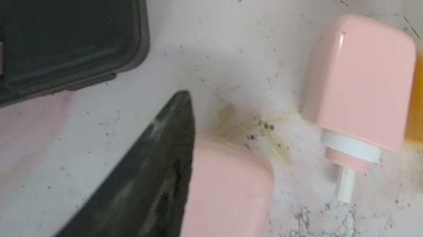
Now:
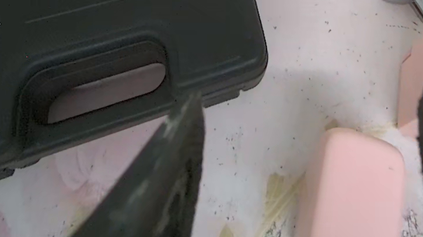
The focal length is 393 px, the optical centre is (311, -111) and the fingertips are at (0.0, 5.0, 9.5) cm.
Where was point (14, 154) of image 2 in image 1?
out of view
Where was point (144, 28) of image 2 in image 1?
out of view
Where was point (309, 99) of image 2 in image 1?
[203, 80]
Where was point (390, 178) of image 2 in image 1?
[249, 206]
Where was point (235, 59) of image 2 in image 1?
[88, 49]
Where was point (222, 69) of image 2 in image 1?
[70, 60]
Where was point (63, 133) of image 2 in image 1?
out of view
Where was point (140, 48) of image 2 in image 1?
out of view
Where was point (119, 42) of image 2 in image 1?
out of view
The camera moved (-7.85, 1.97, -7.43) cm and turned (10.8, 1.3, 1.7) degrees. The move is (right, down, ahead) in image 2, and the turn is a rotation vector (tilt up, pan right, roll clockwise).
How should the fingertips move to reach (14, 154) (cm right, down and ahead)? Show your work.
In image 1: out of view, so can't triangulate
Depth ≈ 24.3 cm
Right of the camera ≈ -18.4 cm
Down from the camera ≈ 15.4 cm
From the fingertips = (right, down, depth) − fingertips = (-18.4, 15.4, 24.3) − (0.0, 5.0, 9.5) = (-18.4, 10.4, 14.8) cm
Is that point where the fingertips would close? no
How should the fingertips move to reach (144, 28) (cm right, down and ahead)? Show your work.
In image 1: out of view, so can't triangulate
Depth ≈ 28.2 cm
Right of the camera ≈ -12.0 cm
Down from the camera ≈ 9.4 cm
From the fingertips = (right, down, depth) − fingertips = (-12.0, 9.4, 28.2) − (0.0, 5.0, 9.5) = (-12.0, 4.4, 18.7) cm
Is that point where the fingertips would close? no
